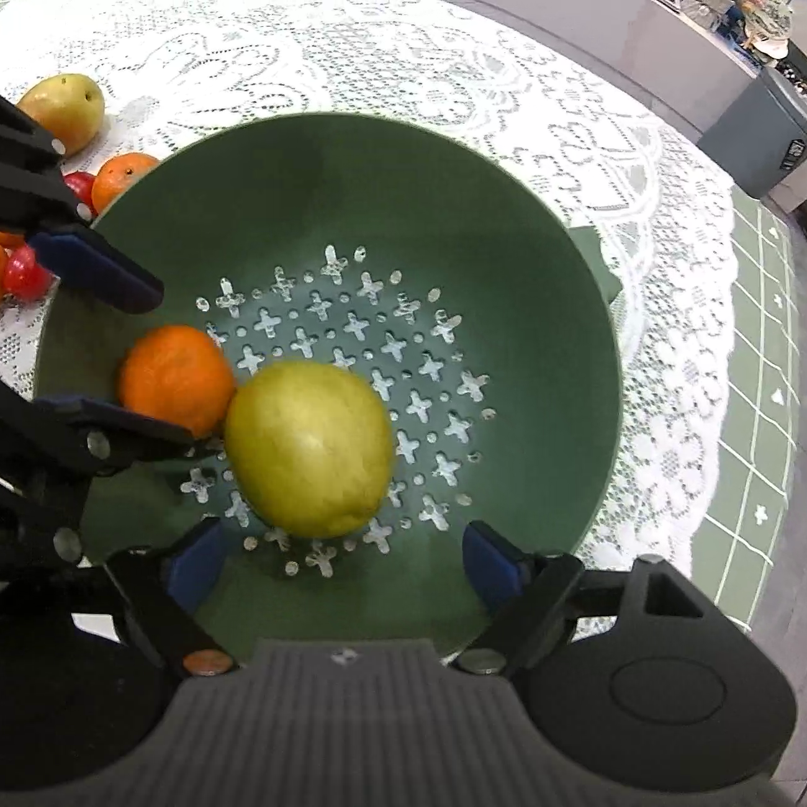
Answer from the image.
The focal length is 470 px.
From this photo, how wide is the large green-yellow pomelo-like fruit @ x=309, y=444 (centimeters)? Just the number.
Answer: 5.9
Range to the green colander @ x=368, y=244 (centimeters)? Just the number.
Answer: 21.7
